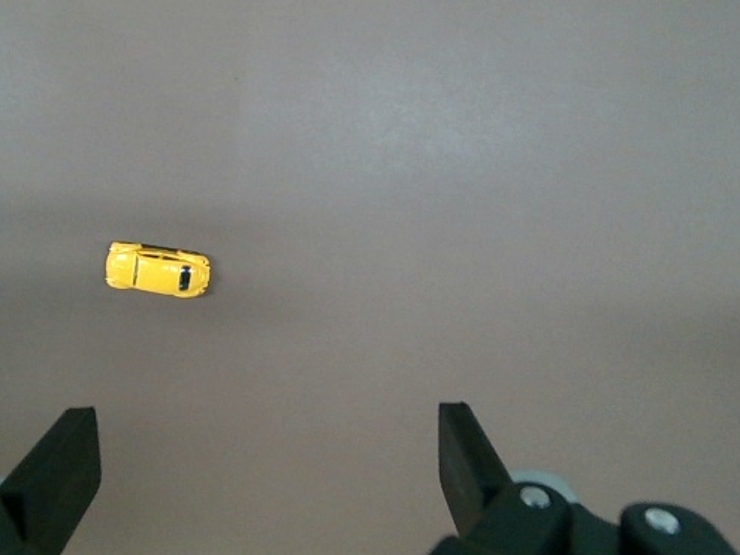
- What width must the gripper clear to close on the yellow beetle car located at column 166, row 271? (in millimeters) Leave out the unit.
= 45
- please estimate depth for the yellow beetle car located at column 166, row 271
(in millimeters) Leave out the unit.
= 567
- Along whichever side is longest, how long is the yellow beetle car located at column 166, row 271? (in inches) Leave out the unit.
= 4.1
